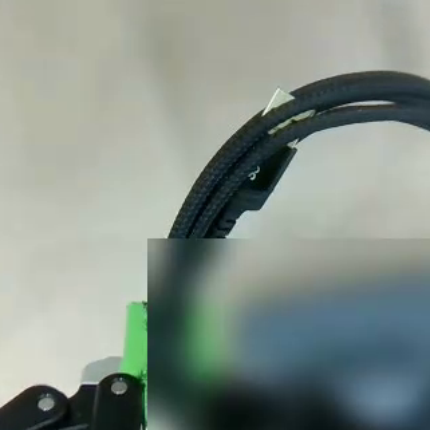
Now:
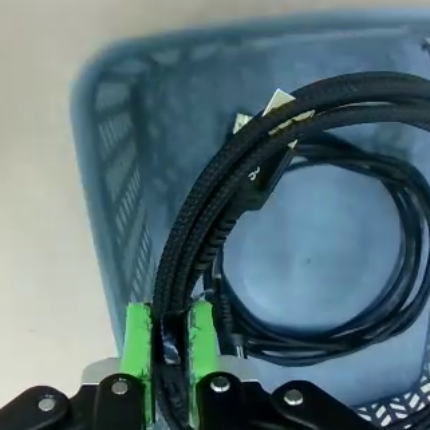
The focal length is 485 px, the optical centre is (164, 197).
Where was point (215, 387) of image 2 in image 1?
on the gripper
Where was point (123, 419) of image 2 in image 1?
on the gripper
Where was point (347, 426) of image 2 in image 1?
on the gripper
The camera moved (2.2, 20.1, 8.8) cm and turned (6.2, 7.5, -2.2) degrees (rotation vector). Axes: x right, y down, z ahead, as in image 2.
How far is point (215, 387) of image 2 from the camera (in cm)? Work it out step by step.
Same point in image 1: it moves with the camera, so can't triangulate
Estimated depth ≈ 10.1 cm
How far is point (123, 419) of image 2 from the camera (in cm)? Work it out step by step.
Same point in image 1: it moves with the camera, so can't triangulate
Estimated depth ≈ 9.3 cm
